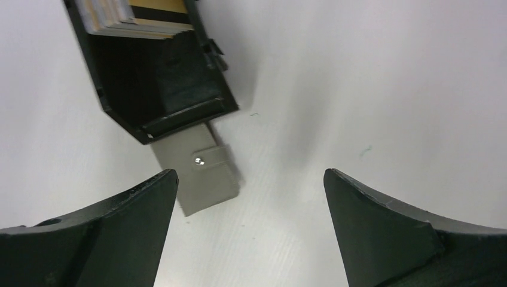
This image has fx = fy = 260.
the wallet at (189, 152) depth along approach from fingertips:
10.5 cm
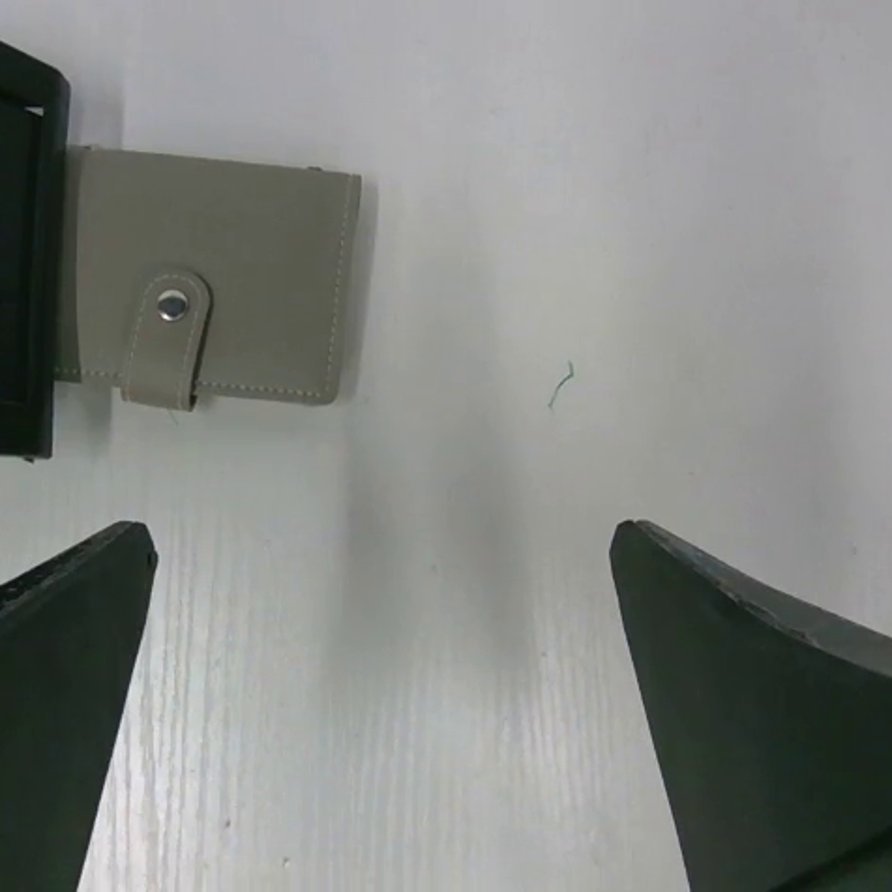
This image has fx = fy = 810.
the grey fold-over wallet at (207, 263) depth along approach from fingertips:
12.0 cm
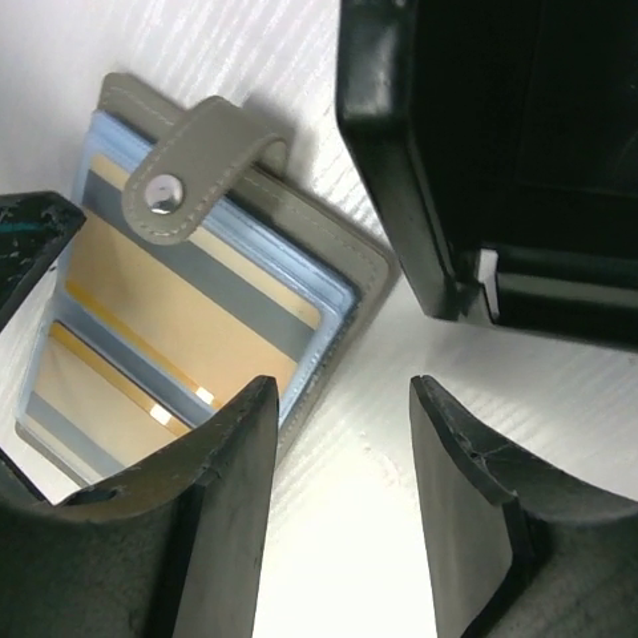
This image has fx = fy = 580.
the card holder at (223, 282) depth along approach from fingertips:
3.7 cm
